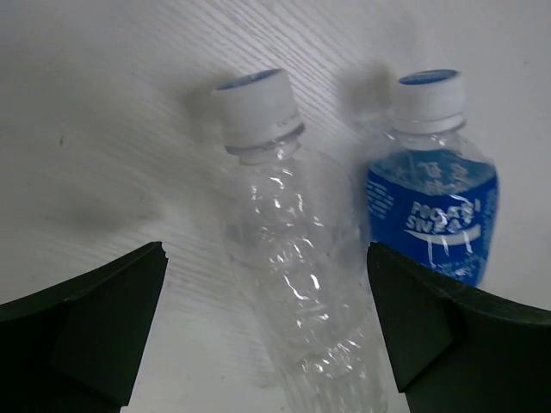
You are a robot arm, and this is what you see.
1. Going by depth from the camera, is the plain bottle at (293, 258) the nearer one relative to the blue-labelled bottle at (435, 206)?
No.
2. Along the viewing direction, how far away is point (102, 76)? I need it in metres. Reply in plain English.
Along the camera's viewing axis, point (102, 76) is 0.13 m out.
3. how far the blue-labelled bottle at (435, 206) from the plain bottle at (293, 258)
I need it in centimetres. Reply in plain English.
The actual distance between the blue-labelled bottle at (435, 206) and the plain bottle at (293, 258) is close to 8 cm.
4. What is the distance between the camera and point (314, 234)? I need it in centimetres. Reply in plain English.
Relative to the camera, point (314, 234) sits at a depth of 20 cm.
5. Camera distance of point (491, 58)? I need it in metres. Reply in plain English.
In camera coordinates, point (491, 58) has a depth of 0.20 m.
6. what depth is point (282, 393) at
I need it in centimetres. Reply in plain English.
Point (282, 393) is at a depth of 25 cm.
